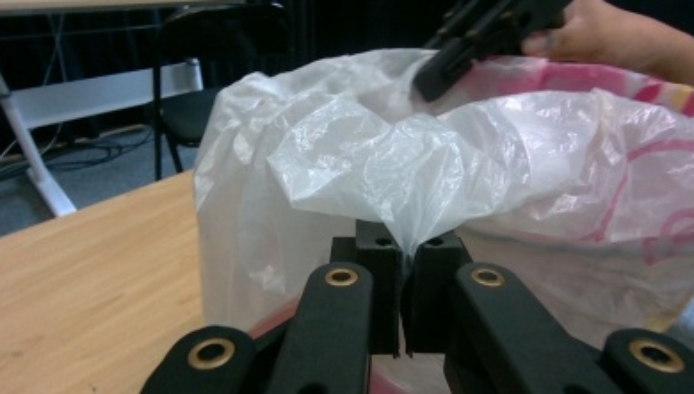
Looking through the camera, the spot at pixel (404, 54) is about 0.263 m away.
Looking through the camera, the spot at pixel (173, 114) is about 1.243 m away.
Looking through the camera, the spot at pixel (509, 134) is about 0.133 m away.
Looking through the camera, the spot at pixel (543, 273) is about 0.134 m away.
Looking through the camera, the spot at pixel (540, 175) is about 0.118 m away.
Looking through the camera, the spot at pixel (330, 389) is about 0.049 m away.
